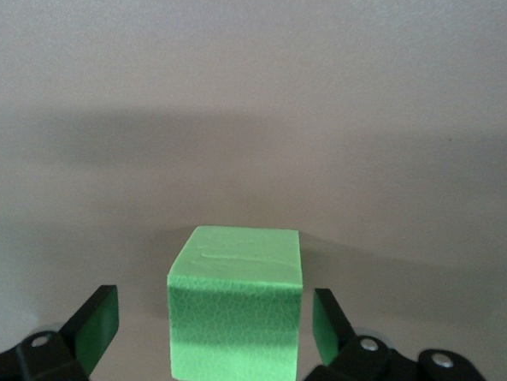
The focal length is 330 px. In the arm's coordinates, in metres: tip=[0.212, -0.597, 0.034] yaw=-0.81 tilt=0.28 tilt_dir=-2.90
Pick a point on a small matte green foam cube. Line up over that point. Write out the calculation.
Small matte green foam cube: at (236, 302)
Spot straight below the gripper: (216, 304)
Error right in the picture ≈ 0.014 m
Error up in the picture ≈ 0.017 m
Picture right, in the arm's axes = (cos(yaw), sin(yaw)) = (cos(-0.81), sin(-0.81)) = (0.689, -0.724)
Picture up, in the arm's axes = (-sin(yaw), cos(yaw)) = (0.724, 0.689)
Move = error right · picture right + error up · picture up = 0.014 · (0.689, -0.724) + 0.017 · (0.724, 0.689) = (0.022, 0.002) m
Target = tip + move = (0.212, -0.597) + (0.022, 0.002) = (0.234, -0.595) m
Distance to move = √(0.022² + 0.002²) = 0.022 m
Lined up before the move (within 0.02 m)? 0.022 ≥ 0.02, so no
